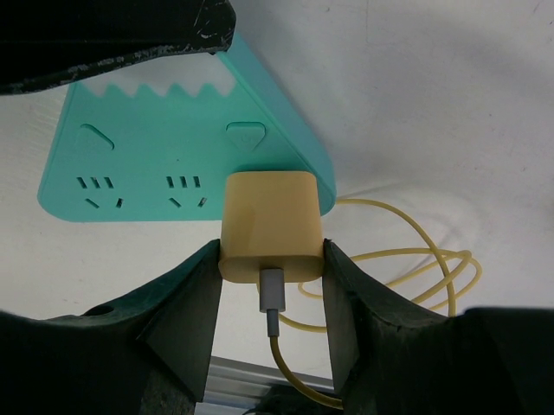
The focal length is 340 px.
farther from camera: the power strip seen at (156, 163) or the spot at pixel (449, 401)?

power strip seen at (156, 163)

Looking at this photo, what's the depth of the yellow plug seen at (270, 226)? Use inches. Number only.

5.3

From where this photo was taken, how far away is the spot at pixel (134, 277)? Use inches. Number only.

9.6

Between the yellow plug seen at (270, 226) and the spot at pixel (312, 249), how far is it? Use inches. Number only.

0.7

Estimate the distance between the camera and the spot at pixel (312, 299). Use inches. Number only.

10.5

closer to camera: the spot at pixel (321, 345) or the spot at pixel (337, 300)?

spot at pixel (337, 300)

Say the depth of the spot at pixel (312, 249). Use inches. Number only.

5.1

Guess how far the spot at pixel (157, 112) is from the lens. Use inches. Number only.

5.1

